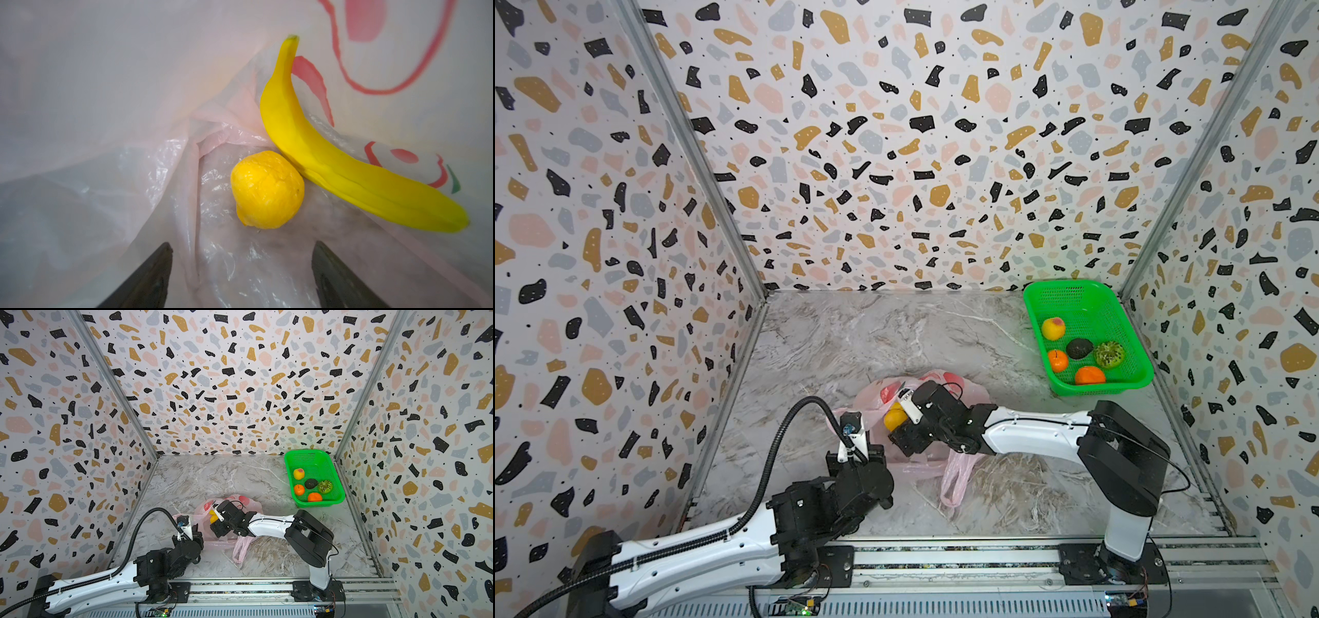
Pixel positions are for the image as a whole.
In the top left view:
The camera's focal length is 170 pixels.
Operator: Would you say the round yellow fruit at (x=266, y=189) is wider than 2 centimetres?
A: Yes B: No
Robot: A
